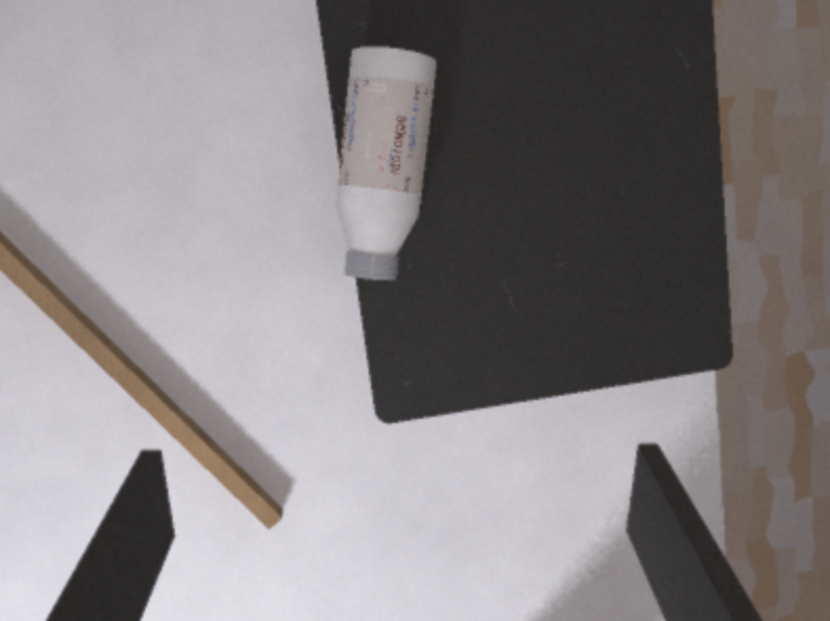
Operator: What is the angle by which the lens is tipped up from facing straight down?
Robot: about 11°
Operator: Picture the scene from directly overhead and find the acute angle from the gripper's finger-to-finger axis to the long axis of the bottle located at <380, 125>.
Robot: about 83°
